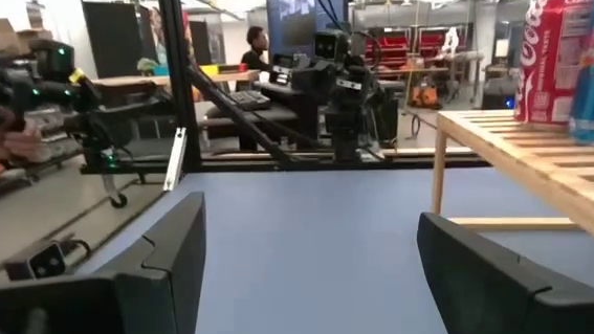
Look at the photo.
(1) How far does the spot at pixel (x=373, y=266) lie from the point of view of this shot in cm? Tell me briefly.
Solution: Estimated at 40 centimeters.
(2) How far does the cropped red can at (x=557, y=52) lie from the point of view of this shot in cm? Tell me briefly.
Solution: Estimated at 30 centimeters.
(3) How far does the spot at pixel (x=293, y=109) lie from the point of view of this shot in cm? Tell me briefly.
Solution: Estimated at 122 centimeters.
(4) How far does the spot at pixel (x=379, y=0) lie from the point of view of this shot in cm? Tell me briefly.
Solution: Estimated at 391 centimeters.
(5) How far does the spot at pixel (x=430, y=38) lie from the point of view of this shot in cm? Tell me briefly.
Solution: Estimated at 390 centimeters.
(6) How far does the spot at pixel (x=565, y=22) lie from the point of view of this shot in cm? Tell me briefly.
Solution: Estimated at 29 centimeters.
